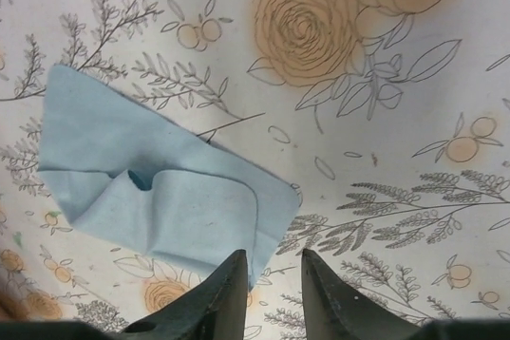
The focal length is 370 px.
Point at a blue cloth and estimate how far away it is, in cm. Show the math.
Position in the image: (136, 182)
Edges: (43, 131), (272, 254)
Size in the image = √((272 - 43)² + (254 - 131)²) = 260 px
Physical size ≈ 13.4 cm
Distance from the camera = focal length × physical size / size in the image = 370 × 13.4 / 260 = 19.1 cm
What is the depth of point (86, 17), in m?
0.157
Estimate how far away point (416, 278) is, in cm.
18.1
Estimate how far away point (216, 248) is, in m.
0.200
